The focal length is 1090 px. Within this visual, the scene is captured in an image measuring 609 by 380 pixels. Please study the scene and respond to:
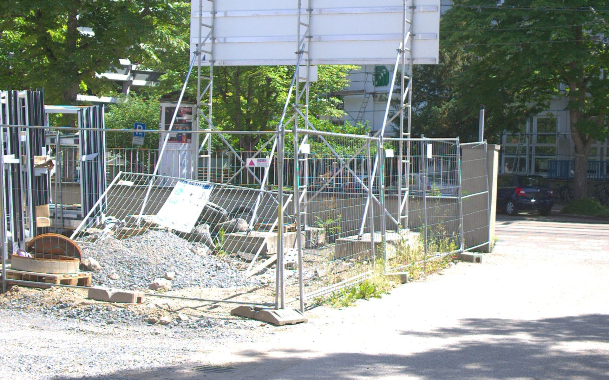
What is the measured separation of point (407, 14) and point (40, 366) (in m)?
12.6

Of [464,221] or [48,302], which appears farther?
[464,221]

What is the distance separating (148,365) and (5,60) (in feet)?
178

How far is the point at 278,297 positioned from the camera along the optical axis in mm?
12799

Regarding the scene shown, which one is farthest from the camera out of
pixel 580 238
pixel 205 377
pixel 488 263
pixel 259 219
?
pixel 580 238

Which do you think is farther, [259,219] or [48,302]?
[259,219]

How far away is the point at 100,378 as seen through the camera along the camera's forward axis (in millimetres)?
8384

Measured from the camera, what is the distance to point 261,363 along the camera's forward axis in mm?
8996

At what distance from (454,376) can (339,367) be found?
0.93 m

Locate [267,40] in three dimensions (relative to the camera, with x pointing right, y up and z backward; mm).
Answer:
(-668, 2780, -20815)

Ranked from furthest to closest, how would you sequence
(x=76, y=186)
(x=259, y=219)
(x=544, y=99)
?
(x=544, y=99) → (x=76, y=186) → (x=259, y=219)

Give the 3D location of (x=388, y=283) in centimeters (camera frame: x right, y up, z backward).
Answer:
(110, -124, -1394)

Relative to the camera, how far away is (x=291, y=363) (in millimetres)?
9039

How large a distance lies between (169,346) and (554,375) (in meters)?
3.40

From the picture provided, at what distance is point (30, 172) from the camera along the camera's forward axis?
49.8 ft

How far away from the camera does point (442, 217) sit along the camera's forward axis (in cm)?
1994

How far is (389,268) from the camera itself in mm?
14162

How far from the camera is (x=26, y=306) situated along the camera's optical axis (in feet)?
38.8

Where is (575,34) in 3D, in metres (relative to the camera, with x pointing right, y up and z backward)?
(8.84, 4.91, -35.25)

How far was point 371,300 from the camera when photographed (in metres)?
12.9

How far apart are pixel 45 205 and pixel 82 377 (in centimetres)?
715

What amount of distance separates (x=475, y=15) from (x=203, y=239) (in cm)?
2112

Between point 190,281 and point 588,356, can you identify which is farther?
point 190,281
